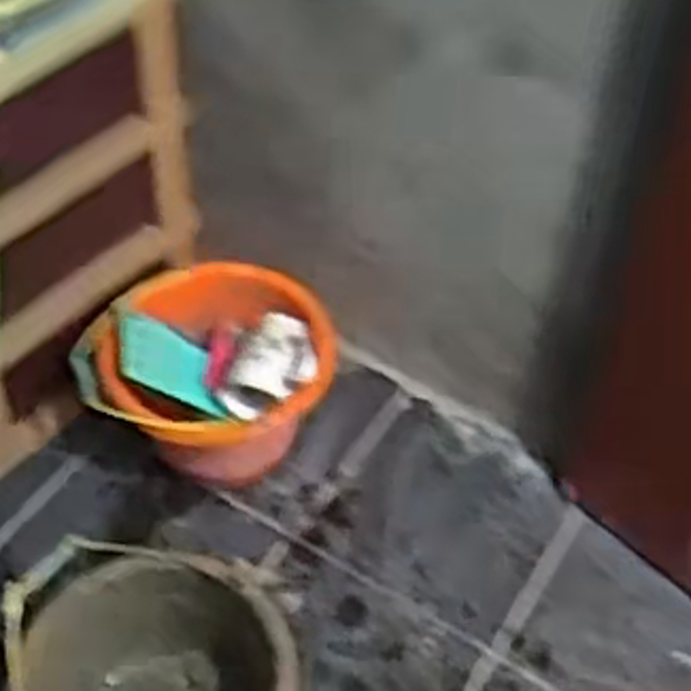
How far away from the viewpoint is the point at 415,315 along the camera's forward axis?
1708 mm

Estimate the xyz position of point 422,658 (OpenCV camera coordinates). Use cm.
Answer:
(9.4, 37.6, 152.2)

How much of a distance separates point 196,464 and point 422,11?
2.165 ft

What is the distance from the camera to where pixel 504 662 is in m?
1.51

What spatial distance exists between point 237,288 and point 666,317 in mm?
605

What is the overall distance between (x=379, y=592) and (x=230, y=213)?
522mm

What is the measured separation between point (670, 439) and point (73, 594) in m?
0.66

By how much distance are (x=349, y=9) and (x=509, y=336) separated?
0.52 metres

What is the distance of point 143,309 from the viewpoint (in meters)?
1.61

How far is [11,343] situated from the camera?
1.56m

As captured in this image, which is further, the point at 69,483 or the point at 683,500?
the point at 69,483

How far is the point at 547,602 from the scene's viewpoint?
1.58m

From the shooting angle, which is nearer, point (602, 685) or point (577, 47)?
point (577, 47)

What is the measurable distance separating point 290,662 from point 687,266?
0.59 metres

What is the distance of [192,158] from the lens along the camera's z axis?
156.4 cm

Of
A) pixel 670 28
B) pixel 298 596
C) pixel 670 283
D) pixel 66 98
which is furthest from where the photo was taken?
pixel 298 596

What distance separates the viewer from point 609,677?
4.973 feet

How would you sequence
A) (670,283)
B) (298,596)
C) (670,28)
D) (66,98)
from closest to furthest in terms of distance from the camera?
(670,28) < (670,283) < (66,98) < (298,596)

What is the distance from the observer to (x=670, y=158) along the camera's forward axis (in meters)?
1.17

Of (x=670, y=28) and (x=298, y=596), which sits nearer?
(x=670, y=28)

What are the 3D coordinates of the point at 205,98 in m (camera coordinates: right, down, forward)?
(-0.172, -0.303, 1.506)

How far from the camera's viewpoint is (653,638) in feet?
5.13

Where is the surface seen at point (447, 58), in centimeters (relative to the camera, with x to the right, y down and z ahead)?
(11.4, -32.1, 135.1)
